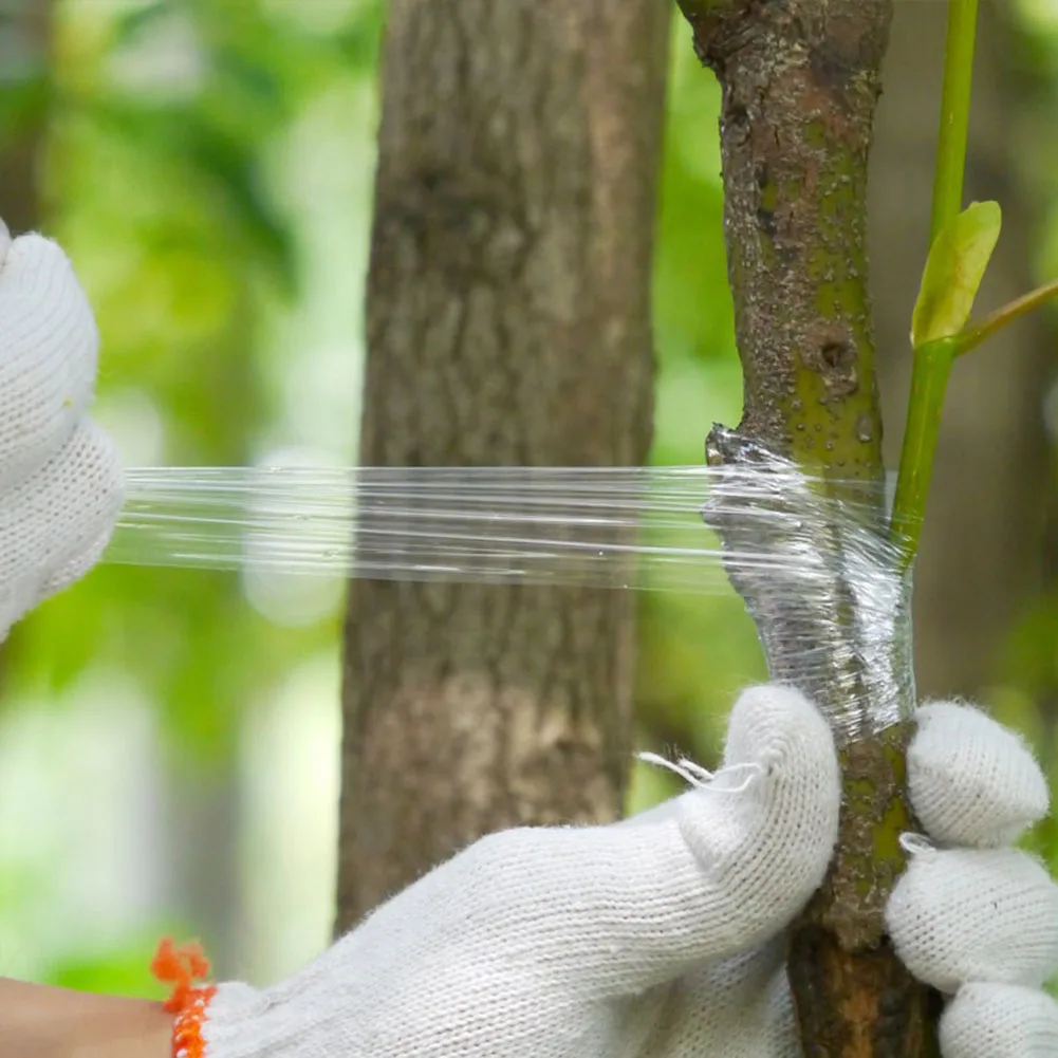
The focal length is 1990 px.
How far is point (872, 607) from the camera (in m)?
0.35
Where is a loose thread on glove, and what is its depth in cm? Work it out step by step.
Position in the image: (704, 774)
Edge pixels: (637, 757), (762, 774)
Span in the image = √((762 - 637)² + (774 - 757)²) = 126 px
True span ≈ 2.2 cm
Distance from the camera = focal length × true span / span in the image = 1990 × 2.2 / 126 = 34.7 cm
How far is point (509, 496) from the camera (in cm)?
41.8
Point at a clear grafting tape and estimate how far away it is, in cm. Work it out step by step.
Position in the image: (571, 542)
Edge pixels: (132, 490), (907, 593)
Span in the image = √((907 - 132)² + (593 - 490)²) = 782 px
True span ≈ 16.2 cm
Distance from the camera = focal length × true span / span in the image = 1990 × 16.2 / 782 = 41.2 cm
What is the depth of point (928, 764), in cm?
33.6
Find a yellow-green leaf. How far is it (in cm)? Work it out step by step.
Position in the image: (956, 273)
Edge pixels: (916, 348), (987, 202)
Span in the image = √((987 - 916)² + (348 - 202)²) = 162 px
True span ≈ 2.8 cm
Distance from the camera = focal length × true span / span in the image = 1990 × 2.8 / 162 = 34.4 cm
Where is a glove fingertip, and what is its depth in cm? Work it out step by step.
Position in the image: (972, 778)
Edge pixels: (919, 710), (1019, 834)
Span in the image = √((1019 - 919)² + (834 - 710)²) = 159 px
True span ≈ 2.7 cm
Distance from the camera = focal length × true span / span in the image = 1990 × 2.7 / 159 = 33.8 cm
